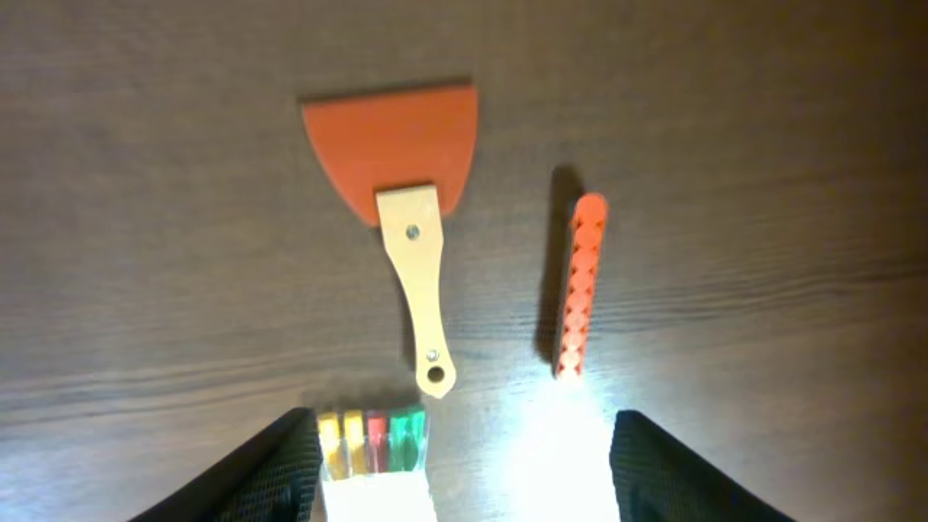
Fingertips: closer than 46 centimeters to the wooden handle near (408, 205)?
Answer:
Yes.
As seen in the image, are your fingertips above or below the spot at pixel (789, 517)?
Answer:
Above.
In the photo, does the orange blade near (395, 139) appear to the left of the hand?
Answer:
Yes.
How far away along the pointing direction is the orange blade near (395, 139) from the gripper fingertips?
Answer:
19.8 centimeters.
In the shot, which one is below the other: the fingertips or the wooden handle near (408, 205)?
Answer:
The fingertips.
